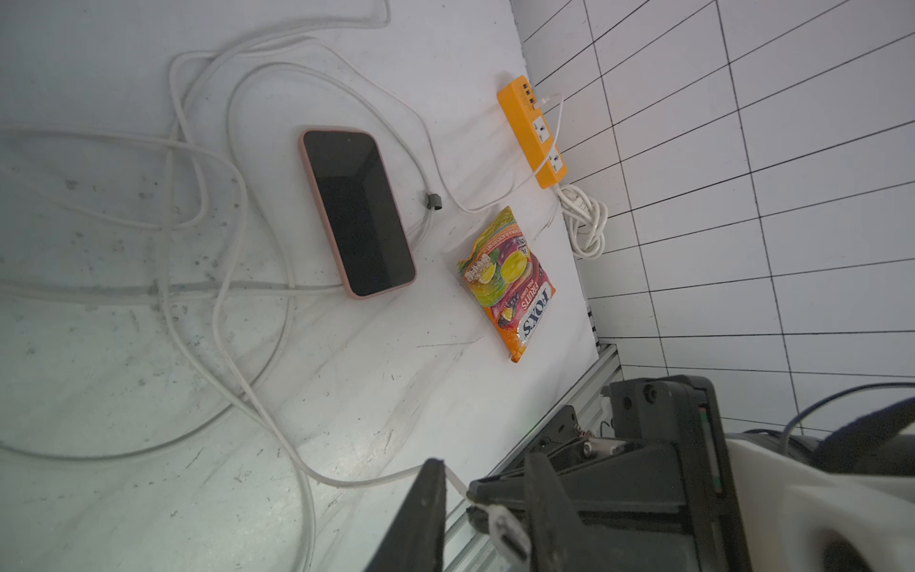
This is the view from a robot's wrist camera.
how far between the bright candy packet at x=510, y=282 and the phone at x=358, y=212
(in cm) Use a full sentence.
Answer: The vector from the bright candy packet at x=510, y=282 to the phone at x=358, y=212 has a length of 19.9cm.
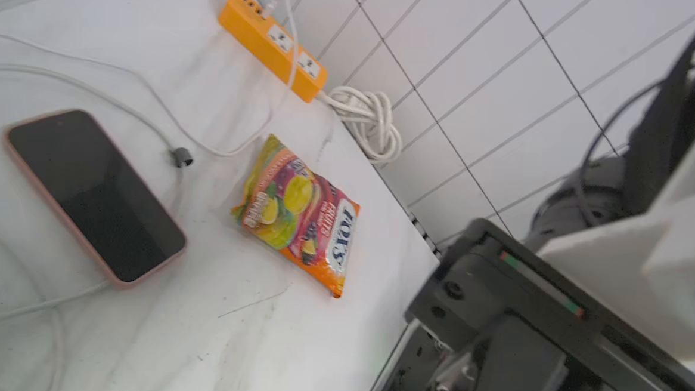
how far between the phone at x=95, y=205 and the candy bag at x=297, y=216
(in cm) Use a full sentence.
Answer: The vector from the phone at x=95, y=205 to the candy bag at x=297, y=216 has a length of 19.6cm.
